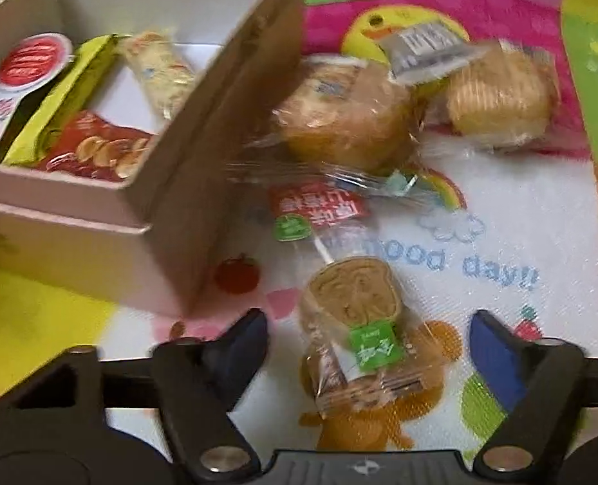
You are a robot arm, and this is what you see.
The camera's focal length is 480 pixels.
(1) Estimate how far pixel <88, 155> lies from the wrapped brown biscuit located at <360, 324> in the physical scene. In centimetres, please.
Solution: Around 15.0 centimetres
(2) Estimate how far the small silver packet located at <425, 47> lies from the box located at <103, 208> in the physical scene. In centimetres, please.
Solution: Around 17.6 centimetres
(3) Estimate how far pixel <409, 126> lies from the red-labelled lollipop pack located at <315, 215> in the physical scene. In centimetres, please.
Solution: Around 5.9 centimetres
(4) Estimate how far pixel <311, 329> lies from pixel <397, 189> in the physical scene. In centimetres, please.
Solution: Around 7.7 centimetres
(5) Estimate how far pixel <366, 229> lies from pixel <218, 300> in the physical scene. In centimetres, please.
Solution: Around 6.8 centimetres
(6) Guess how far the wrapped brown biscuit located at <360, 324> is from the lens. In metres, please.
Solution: Around 0.160 metres
